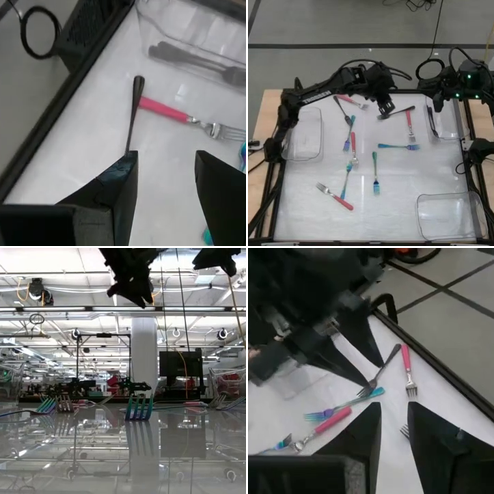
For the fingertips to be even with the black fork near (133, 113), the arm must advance 26 centimeters.
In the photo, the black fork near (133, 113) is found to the left of the gripper.
